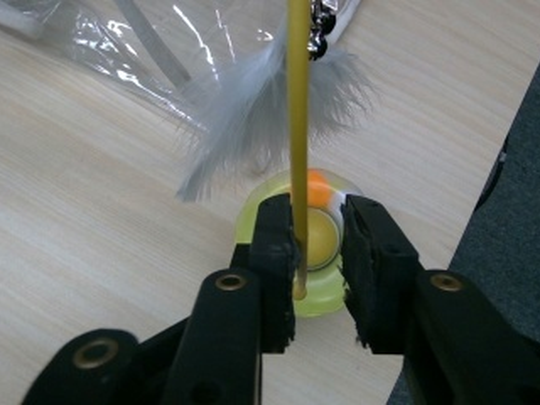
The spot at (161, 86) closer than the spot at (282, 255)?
no
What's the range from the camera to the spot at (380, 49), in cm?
28.9 centimetres
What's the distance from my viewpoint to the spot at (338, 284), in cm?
20.7 centimetres
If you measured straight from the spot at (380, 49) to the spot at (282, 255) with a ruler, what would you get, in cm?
26.3 centimetres
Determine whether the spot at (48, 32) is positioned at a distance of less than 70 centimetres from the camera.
yes
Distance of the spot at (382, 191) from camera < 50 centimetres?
yes
